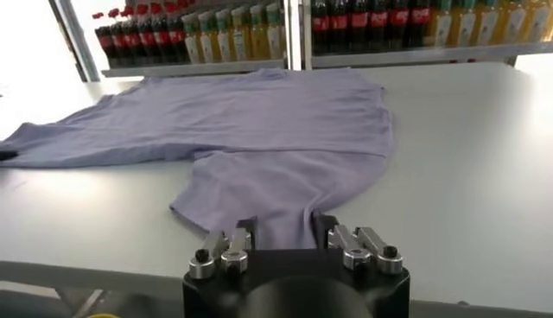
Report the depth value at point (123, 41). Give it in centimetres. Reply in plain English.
The z-distance from the camera to point (123, 41) is 126.0 centimetres.
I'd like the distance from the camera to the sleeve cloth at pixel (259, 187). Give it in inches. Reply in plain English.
The sleeve cloth at pixel (259, 187) sits 11.7 inches from the camera.
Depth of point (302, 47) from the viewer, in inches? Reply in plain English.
The estimated depth of point (302, 47) from the camera is 41.7 inches.
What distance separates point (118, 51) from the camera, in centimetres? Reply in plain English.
The distance from the camera to point (118, 51) is 129.0 centimetres.
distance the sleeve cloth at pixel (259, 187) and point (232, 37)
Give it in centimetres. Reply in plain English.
A straight line from the sleeve cloth at pixel (259, 187) to point (232, 37) would be 104.2 centimetres long.
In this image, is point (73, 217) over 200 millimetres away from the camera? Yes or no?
yes
